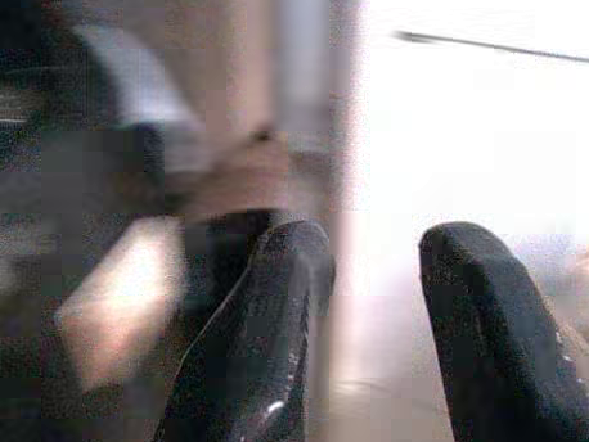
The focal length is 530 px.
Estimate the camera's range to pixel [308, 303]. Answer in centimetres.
7.4 centimetres

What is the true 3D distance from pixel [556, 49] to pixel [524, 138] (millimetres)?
53 millimetres

